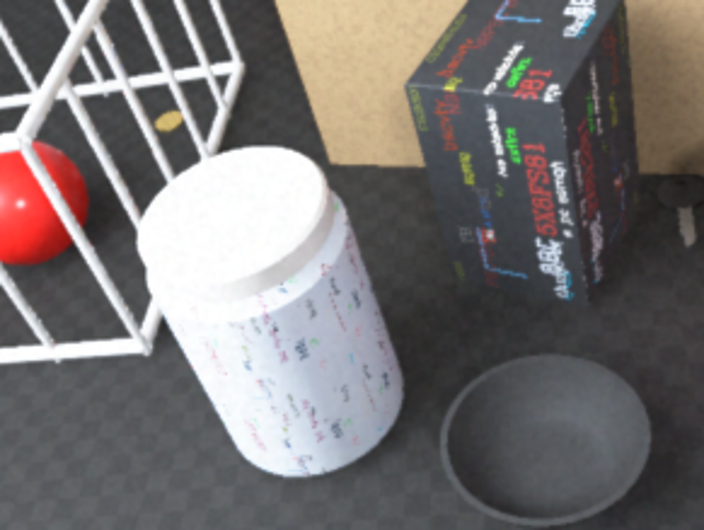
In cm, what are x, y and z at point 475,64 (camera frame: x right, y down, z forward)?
(5.4, -8.7, 44.7)

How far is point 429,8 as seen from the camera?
52.6 cm

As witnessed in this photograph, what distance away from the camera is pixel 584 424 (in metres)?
0.444

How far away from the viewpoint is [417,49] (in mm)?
547

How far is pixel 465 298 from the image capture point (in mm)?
523

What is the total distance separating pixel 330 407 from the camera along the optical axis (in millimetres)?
434

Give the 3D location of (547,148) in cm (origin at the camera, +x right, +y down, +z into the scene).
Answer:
(8.3, -4.9, 43.6)

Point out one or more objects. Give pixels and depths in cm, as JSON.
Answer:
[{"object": "key", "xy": [683, 202], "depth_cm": 52.9}, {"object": "box", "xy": [531, 139], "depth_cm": 43.7}]

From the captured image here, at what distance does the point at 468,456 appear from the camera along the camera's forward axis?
1.436ft

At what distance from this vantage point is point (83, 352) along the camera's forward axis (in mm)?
556

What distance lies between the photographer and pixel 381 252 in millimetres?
563
